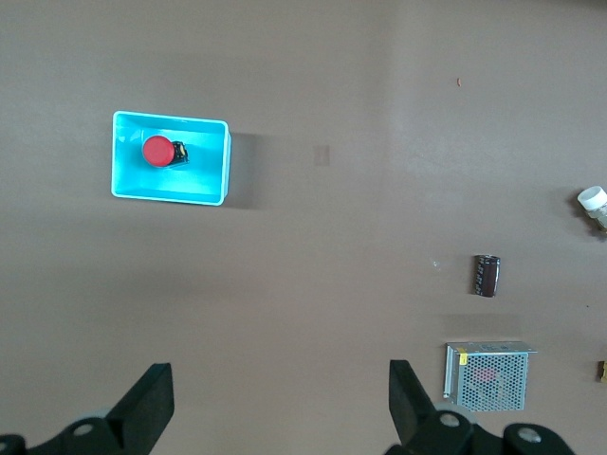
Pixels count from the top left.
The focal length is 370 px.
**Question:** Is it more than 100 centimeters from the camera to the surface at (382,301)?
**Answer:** No

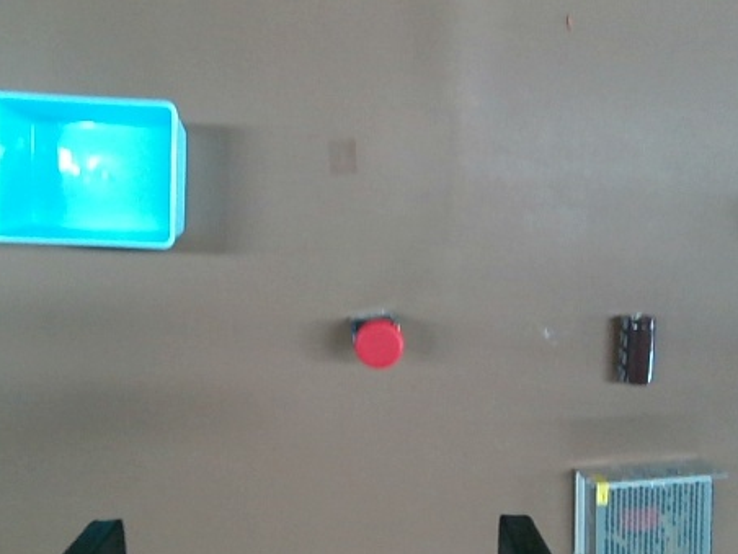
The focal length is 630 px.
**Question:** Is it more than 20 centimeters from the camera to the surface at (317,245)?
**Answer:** Yes

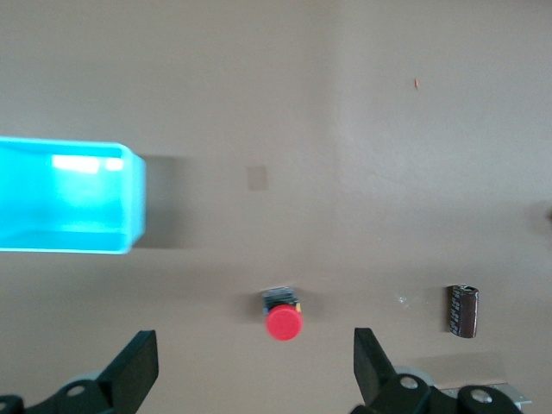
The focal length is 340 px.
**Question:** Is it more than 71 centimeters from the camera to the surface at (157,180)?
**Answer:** No

